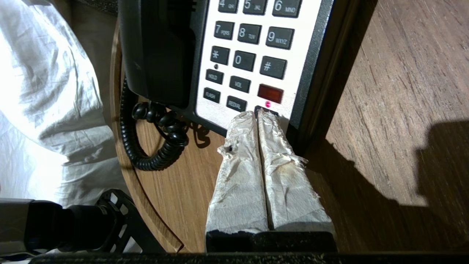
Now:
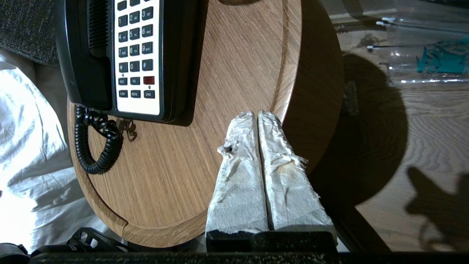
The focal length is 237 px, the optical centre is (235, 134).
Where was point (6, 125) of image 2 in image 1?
[38, 72]
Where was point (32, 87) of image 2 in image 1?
[68, 31]
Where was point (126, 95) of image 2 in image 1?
[217, 99]
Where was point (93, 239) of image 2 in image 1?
[123, 205]
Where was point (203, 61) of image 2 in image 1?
[360, 72]
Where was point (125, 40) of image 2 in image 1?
[233, 10]
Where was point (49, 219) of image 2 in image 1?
[80, 175]
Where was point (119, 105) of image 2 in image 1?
[201, 109]
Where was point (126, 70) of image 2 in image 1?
[224, 62]
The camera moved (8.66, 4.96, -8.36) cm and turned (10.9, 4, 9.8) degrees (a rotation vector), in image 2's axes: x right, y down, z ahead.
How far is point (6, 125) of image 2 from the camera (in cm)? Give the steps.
Match in image 1: (38, 72)
Lens distortion: small
Without the rotation = (38, 72) rotated by (-10.9, -4, -9.8) degrees = (8, 153)
Shift in y = 153 - 125 = 28 px
Pixels from centre = 153 - 134 = 19 px
Depth = (focal length * move down - pixels from centre * move ahead) / shift = (237 * 4.96 - 19 * (-8.36)) / 28 = (1175.52 - (-158.84)) / 28 = 1334.36 / 28 = 47.7 cm
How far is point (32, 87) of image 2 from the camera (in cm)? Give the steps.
Match in image 1: (68, 31)
Lens distortion: small
Without the rotation = (68, 31) rotated by (-10.9, -4, -9.8) degrees = (40, 107)
Shift in y = 107 - 87 = 20 px
Pixels from centre = 107 - 134 = -27 px
Depth = (focal length * move down - pixels from centre * move ahead) / shift = (237 * 4.96 - (-27) * (-8.36)) / 20 = (1175.52 - 225.72) / 20 = 949.8 / 20 = 47.5 cm
